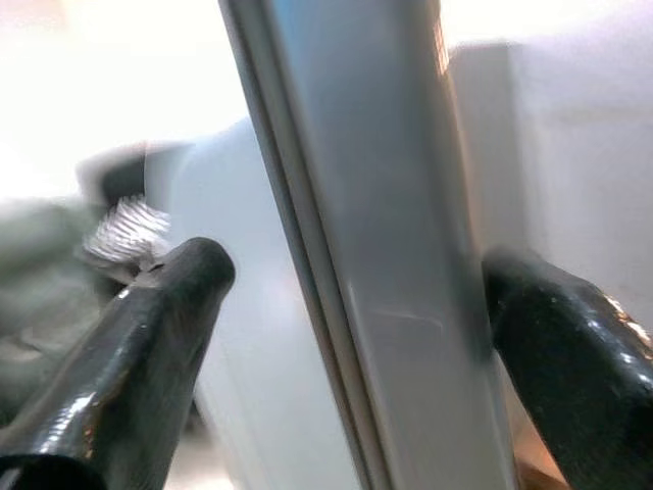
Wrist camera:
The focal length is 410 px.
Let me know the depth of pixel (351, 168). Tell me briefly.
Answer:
The camera depth at pixel (351, 168) is 85 millimetres.
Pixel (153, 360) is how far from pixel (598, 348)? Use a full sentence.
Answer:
A string stretched from pixel (598, 348) to pixel (153, 360) would measure 68 millimetres.
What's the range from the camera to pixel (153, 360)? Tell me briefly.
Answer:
In camera coordinates, pixel (153, 360) has a depth of 63 millimetres.
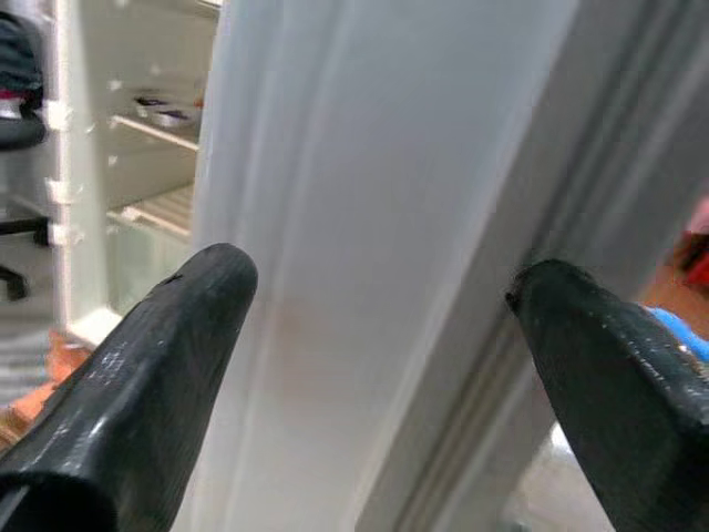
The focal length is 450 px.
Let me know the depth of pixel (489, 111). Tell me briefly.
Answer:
The camera depth at pixel (489, 111) is 87 millimetres.
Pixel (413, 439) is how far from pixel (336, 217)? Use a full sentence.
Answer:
A string stretched from pixel (336, 217) to pixel (413, 439) would measure 68 millimetres.
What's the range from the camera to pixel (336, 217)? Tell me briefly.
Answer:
In camera coordinates, pixel (336, 217) has a depth of 105 millimetres.
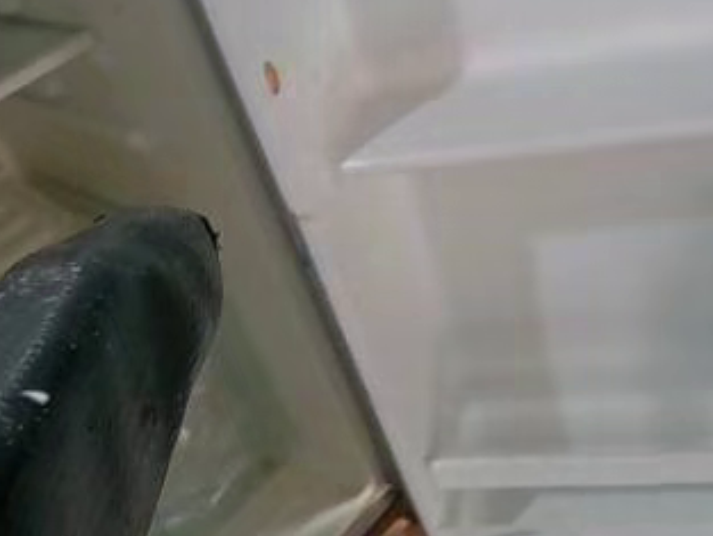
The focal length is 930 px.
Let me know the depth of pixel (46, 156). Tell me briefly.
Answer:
The camera depth at pixel (46, 156) is 769 millimetres.
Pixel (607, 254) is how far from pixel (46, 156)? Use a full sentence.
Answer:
A string stretched from pixel (46, 156) to pixel (607, 254) would measure 465 millimetres.
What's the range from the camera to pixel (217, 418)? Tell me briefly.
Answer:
In camera coordinates, pixel (217, 418) has a depth of 755 millimetres.
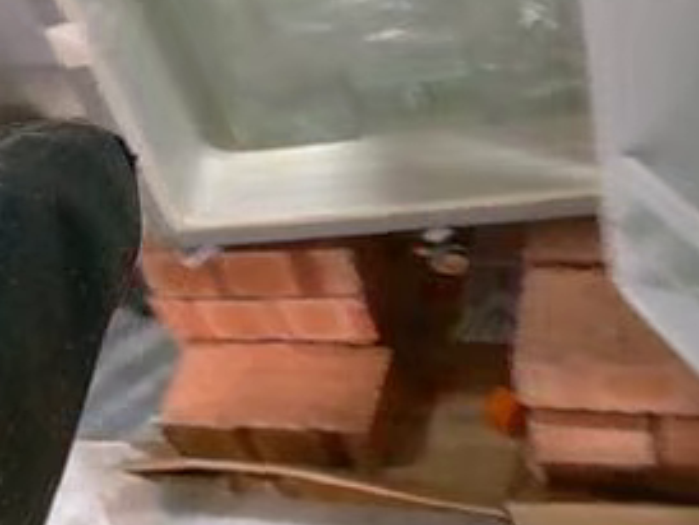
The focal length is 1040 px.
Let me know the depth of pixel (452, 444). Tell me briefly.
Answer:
The camera depth at pixel (452, 444) is 961 millimetres.
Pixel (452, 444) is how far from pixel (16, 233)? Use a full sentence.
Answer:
A string stretched from pixel (16, 233) to pixel (452, 444) would measure 907 millimetres.
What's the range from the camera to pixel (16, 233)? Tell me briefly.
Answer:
In camera coordinates, pixel (16, 233) has a depth of 76 millimetres.
